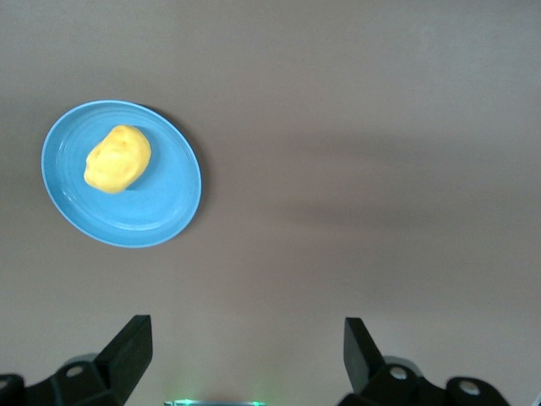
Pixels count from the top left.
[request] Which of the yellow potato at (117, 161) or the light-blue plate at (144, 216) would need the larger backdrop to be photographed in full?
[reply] The light-blue plate.
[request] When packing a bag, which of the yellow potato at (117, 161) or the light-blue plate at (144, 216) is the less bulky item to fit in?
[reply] The yellow potato.
